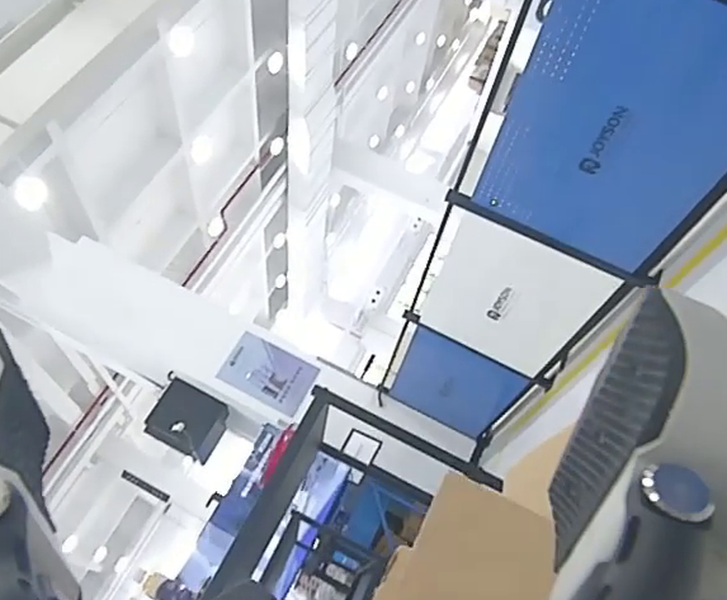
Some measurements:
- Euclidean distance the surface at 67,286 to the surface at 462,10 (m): 4.70
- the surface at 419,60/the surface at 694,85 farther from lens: surface at 419,60
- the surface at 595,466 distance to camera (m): 0.09
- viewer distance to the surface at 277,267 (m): 6.32
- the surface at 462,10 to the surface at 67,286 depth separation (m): 2.38
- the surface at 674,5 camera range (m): 2.11
